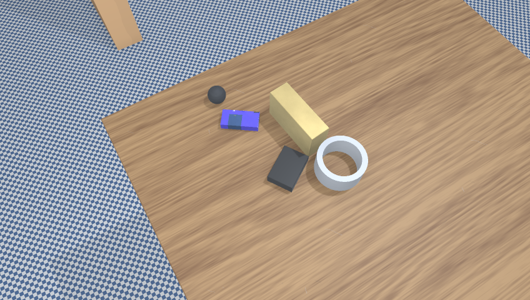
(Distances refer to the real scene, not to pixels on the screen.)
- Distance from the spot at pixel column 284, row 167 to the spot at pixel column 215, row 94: 22 centimetres
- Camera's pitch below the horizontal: 64°
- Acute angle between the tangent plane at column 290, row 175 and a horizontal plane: 0°
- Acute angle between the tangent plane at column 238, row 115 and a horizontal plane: 0°
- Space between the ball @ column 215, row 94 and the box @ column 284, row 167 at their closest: 17 centimetres
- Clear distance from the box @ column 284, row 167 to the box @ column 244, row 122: 7 centimetres
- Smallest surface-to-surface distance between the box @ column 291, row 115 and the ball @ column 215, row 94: 10 centimetres
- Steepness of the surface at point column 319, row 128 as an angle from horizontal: 0°
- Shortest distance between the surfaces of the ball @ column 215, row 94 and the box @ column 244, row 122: 2 centimetres
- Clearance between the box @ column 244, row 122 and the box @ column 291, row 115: 2 centimetres
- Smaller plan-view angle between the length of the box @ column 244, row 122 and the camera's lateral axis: 5°
